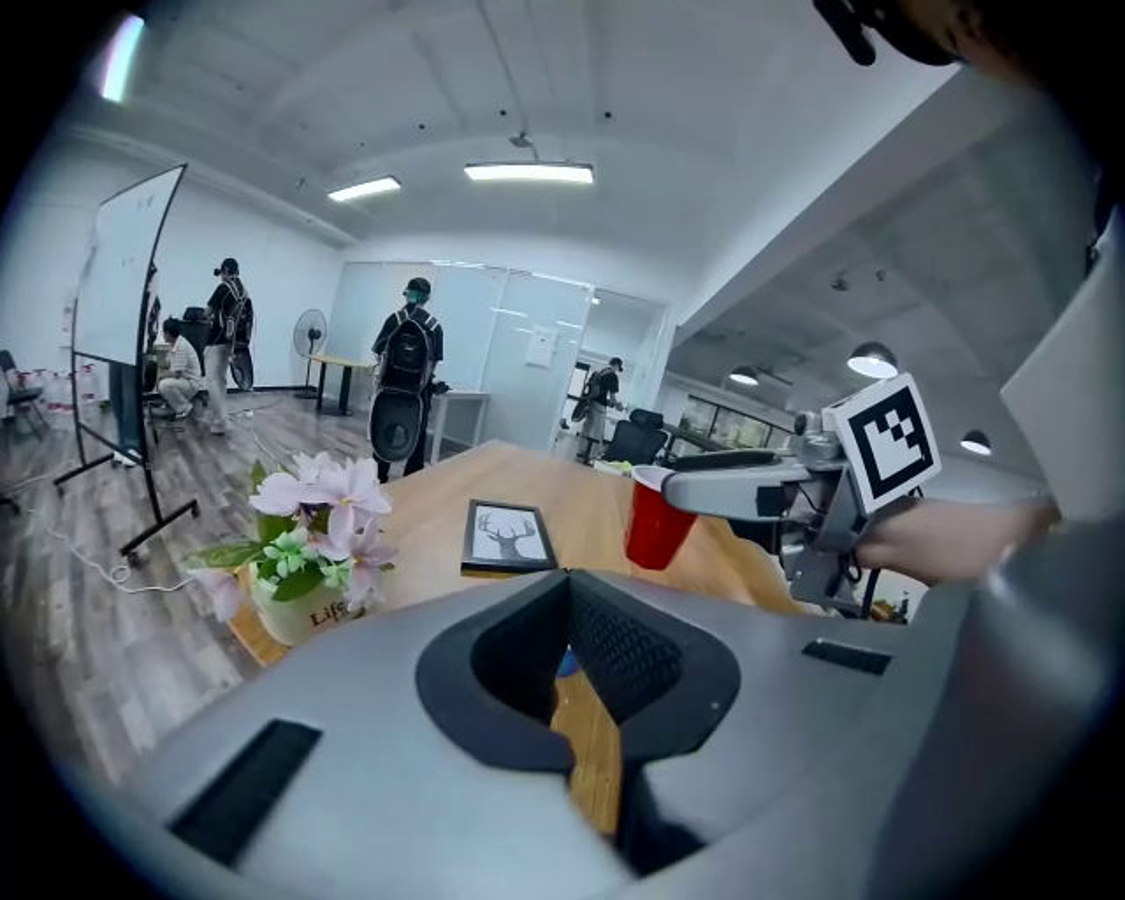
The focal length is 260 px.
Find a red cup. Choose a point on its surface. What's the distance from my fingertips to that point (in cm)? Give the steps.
Where the fingertips would meet: pixel (581, 565), depth ~ 11.0 cm
Red cup: pixel (661, 522), depth ~ 21.1 cm
Ahead = object depth - fingertip depth = 21.1 - 11.0 = 10.1 cm
Right of the fingertips ~ 7.5 cm
Down from the fingertips ~ 1.3 cm
Total distance = sqrt(ahead**2 + right**2 + down**2) = sqrt(10.1**2 + 7.5**2 + 1.3**2) = 12.6 cm
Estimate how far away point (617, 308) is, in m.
3.551
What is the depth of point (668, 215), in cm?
266.1
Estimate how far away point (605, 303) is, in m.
3.499
